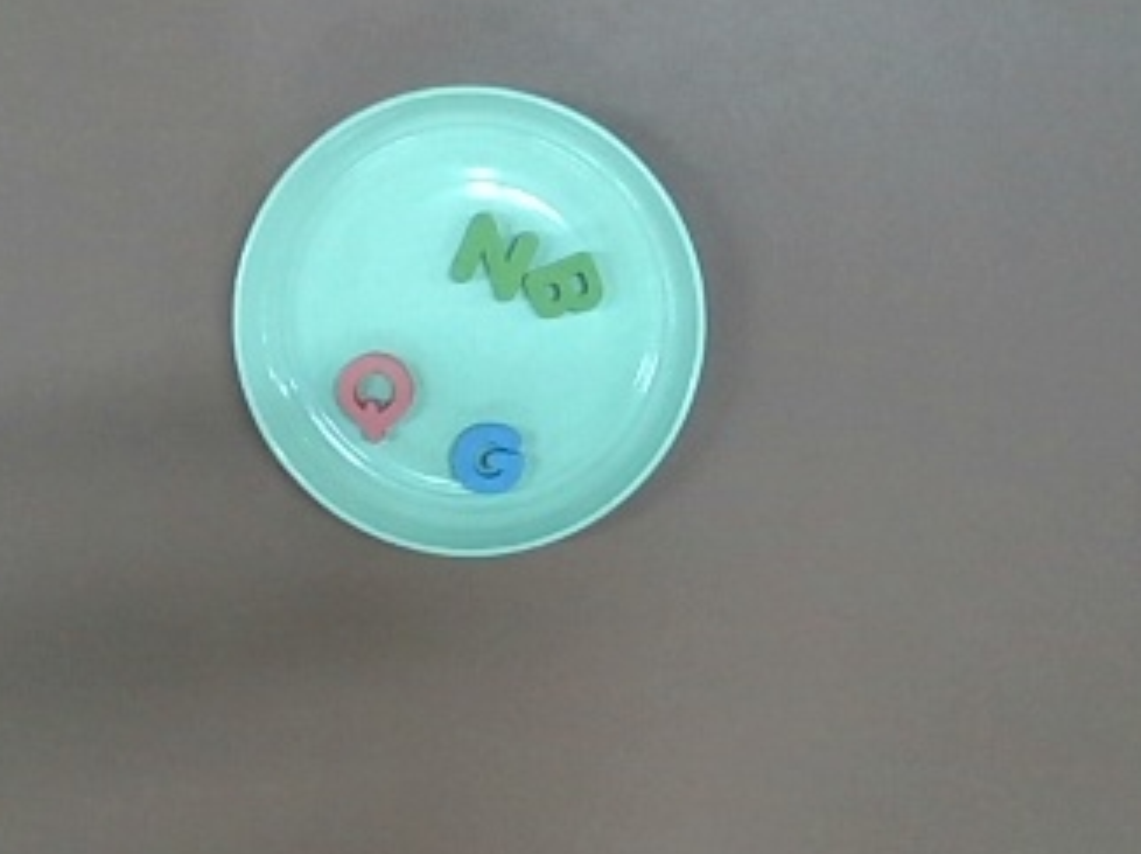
- Depth to the pale green plate, please. Use cm.
= 59.0
- the pale green plate, width
Use cm.
= 19.7
